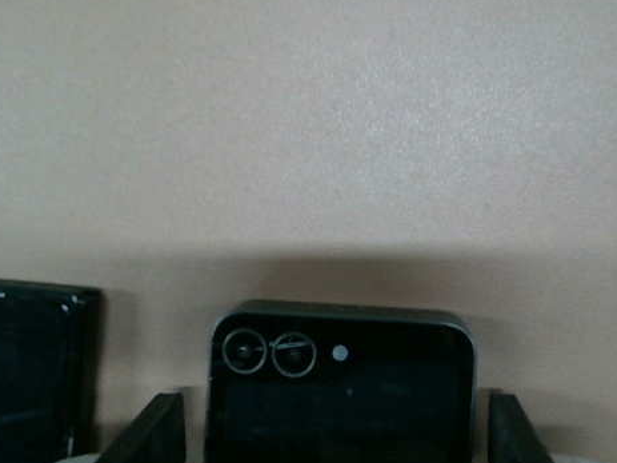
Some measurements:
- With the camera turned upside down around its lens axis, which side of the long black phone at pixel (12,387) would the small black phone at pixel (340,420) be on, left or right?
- Left
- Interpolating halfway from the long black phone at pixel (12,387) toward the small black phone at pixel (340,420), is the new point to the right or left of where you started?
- Right
